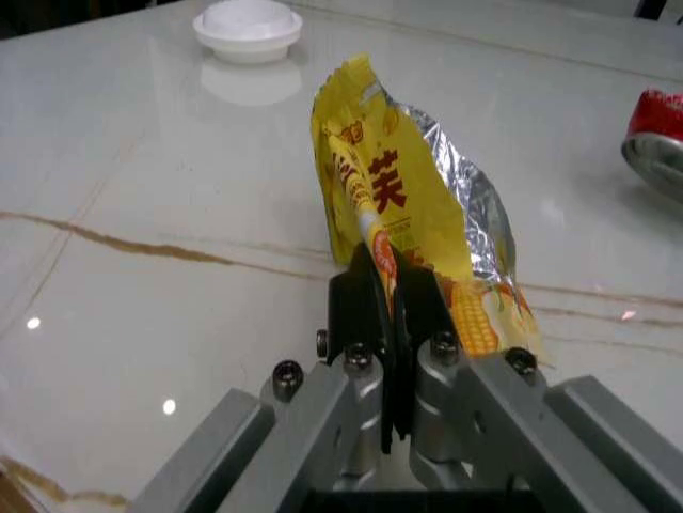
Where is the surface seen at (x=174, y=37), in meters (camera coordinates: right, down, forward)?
(-0.151, -0.152, 0.310)

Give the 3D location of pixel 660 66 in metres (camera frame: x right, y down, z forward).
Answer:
(0.352, -0.159, 0.375)

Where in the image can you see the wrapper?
[400,208]

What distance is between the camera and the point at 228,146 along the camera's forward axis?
192mm

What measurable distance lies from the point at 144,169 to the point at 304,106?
0.106m

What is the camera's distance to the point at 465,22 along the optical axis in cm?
44.8

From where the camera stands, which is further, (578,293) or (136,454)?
(578,293)

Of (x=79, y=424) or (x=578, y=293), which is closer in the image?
(x=79, y=424)

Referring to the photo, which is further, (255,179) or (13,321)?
(255,179)

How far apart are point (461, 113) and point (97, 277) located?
0.232 m

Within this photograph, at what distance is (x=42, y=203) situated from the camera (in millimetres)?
150

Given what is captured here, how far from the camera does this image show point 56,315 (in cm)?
11.4

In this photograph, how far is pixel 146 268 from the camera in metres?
0.131

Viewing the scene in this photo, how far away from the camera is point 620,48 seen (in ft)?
1.367

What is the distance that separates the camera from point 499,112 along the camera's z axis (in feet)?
0.837

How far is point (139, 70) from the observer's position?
254mm

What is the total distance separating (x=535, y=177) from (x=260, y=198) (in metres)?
0.154

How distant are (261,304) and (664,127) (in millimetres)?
192
